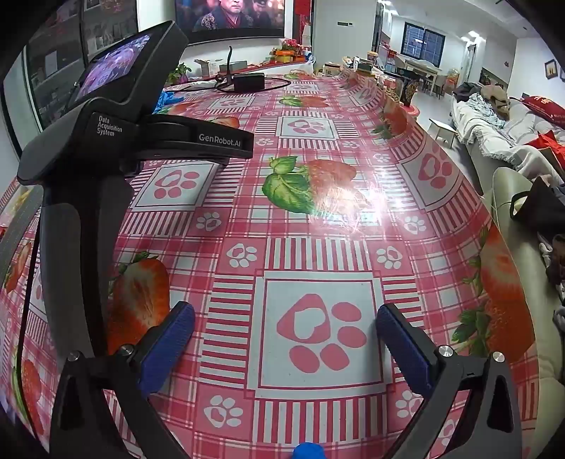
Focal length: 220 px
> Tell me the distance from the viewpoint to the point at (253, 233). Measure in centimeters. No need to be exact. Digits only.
14
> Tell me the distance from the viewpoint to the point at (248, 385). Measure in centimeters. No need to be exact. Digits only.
9
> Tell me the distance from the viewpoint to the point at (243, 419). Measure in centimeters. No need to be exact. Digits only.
8
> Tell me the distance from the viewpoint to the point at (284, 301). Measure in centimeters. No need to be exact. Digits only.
12
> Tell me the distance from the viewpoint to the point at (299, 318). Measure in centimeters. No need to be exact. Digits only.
11
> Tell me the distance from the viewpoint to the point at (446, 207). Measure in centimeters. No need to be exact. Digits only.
13
